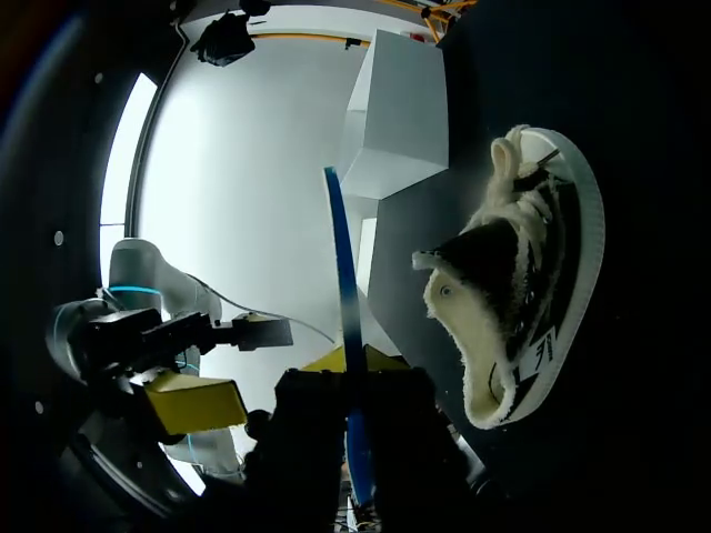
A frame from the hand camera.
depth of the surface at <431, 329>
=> The camera is 354 millimetres from the surface at <431, 329>.
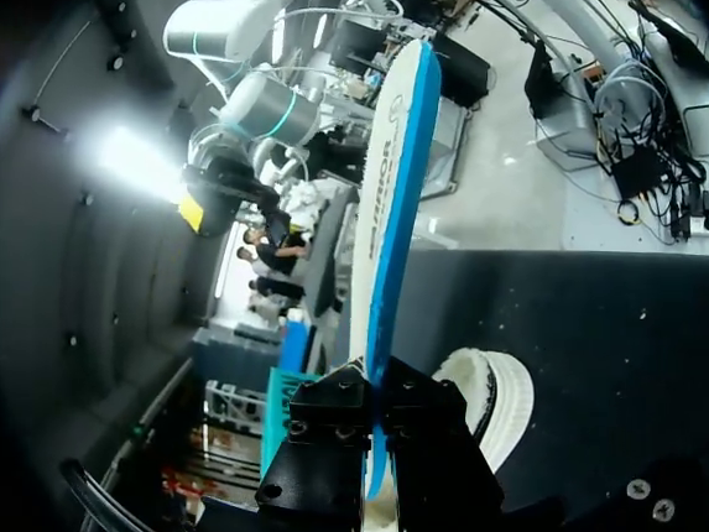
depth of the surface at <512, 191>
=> The camera is 1089 millimetres from the surface at <512, 191>.
